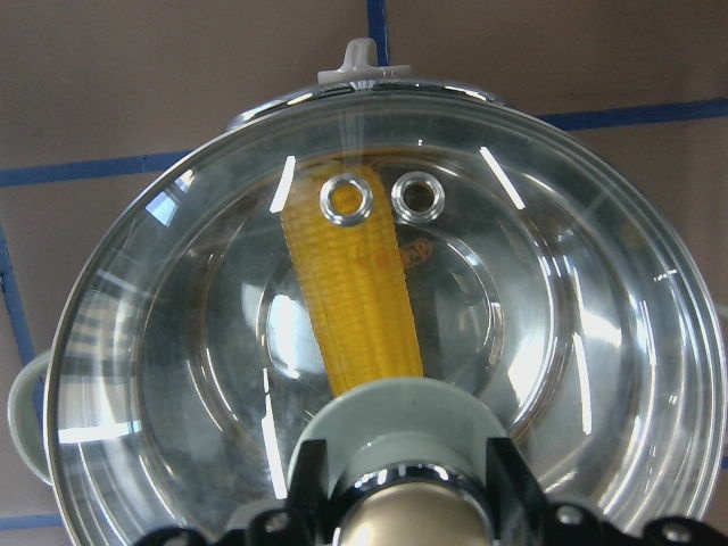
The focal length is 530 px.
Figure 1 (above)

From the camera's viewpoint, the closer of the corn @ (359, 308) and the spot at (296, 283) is the corn @ (359, 308).
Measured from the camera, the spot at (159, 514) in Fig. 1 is 22 cm away.
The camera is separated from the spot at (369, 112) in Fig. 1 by 18 cm.
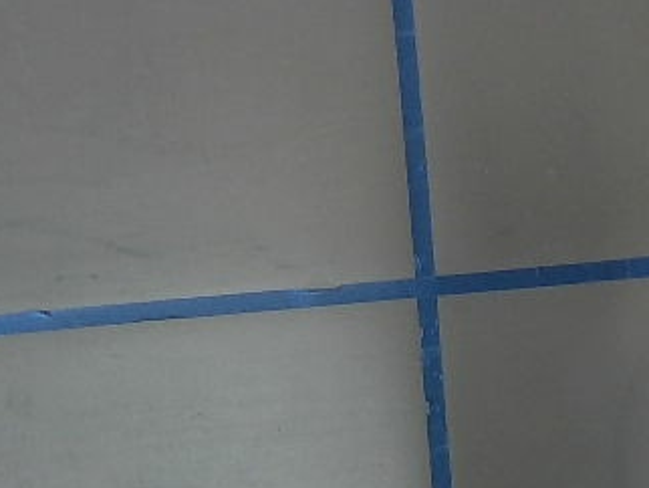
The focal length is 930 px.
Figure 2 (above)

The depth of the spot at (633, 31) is 44 cm.
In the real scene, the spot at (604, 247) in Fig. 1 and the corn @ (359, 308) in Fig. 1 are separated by 10 cm, point to point.
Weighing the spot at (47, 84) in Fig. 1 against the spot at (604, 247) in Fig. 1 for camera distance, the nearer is the spot at (604, 247) in Fig. 1.
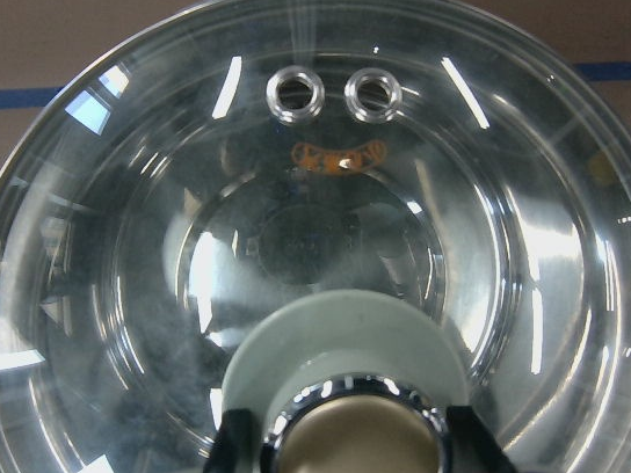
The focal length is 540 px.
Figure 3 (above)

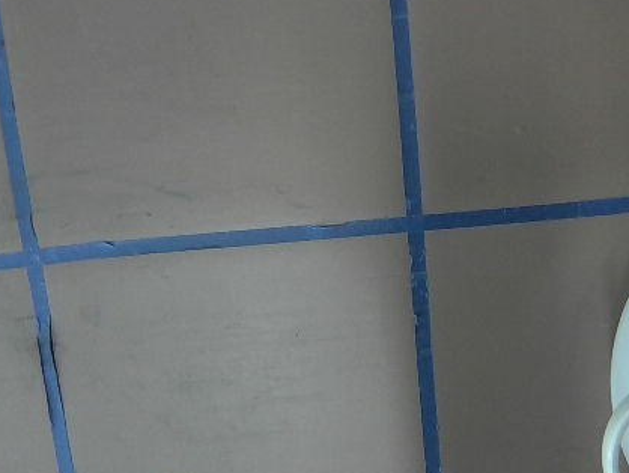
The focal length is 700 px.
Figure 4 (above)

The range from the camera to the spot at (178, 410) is 45 cm.
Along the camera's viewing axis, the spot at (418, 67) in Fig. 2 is 45 cm out.
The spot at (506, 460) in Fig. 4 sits 44 cm from the camera.
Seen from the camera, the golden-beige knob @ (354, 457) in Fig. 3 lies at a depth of 12 cm.
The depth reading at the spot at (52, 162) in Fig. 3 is 17 cm.
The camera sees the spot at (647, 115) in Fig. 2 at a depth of 44 cm.
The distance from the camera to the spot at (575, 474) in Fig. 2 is 45 cm.
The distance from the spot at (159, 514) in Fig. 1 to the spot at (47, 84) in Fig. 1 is 24 cm.
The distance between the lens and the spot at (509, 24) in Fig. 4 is 40 cm.
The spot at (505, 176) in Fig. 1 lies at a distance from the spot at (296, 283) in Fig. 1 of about 12 cm.
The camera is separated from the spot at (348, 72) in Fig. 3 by 19 cm.
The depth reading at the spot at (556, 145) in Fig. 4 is 40 cm.
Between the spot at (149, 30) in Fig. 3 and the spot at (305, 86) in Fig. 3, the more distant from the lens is the spot at (305, 86) in Fig. 3.
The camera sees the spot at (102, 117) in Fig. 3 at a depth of 17 cm.
